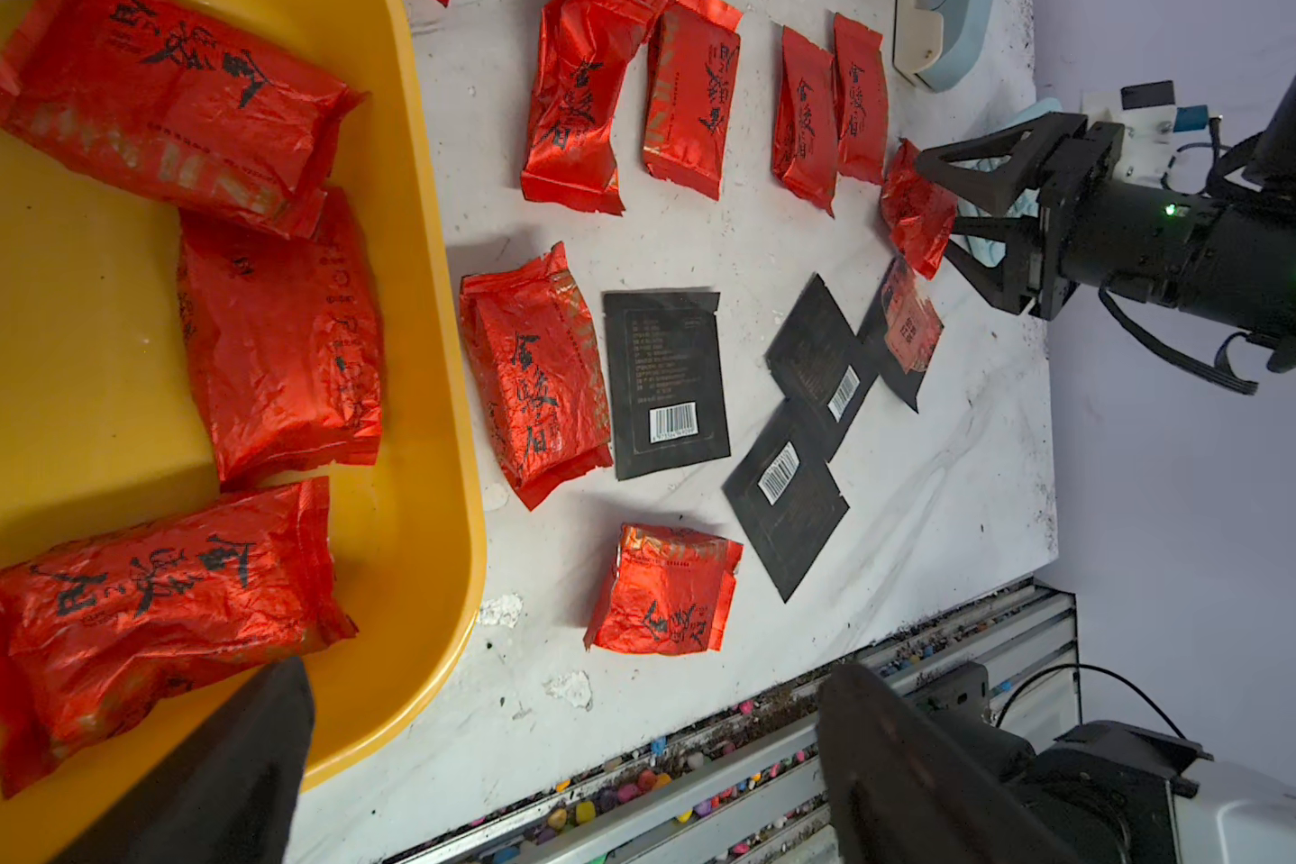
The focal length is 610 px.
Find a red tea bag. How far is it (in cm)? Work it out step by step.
Location: (530, 341)
Opposite edges: (511, 271), (568, 479)
Span in the image = √((568 - 511)² + (479 - 271)²) = 216 px
True span ≈ 8.9 cm
Depth = focal length · true span / span in the image = 610 · 8.9 / 216 = 25.1 cm
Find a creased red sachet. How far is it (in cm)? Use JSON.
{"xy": [662, 606], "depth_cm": 28.6}
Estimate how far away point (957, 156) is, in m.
0.402
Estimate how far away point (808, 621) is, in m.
0.385
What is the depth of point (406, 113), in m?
0.186
